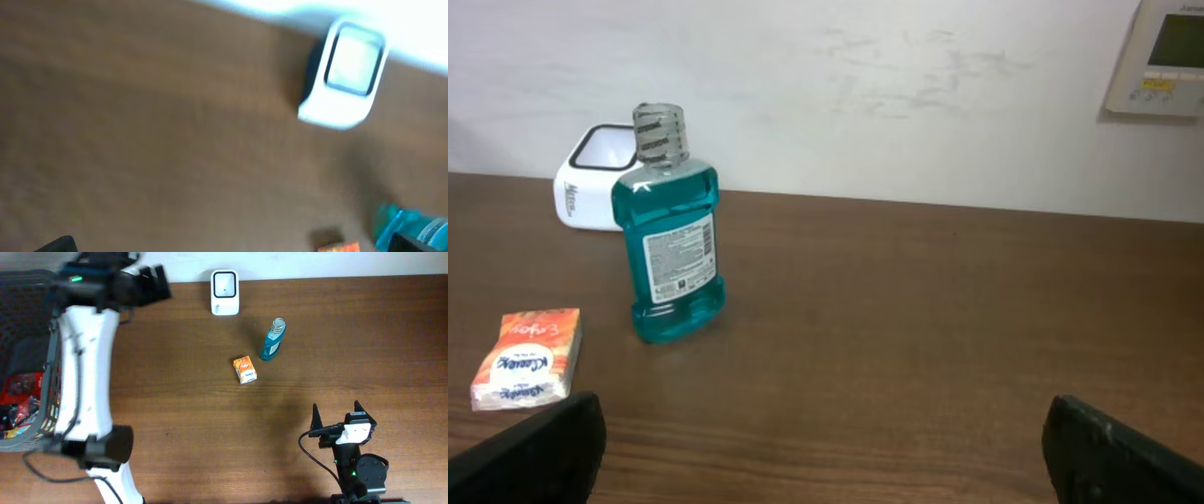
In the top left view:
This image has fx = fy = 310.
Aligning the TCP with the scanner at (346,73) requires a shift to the right.
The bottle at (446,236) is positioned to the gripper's right.
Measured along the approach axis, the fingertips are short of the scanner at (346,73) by 14 in.
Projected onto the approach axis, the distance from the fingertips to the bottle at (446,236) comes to 8 in.
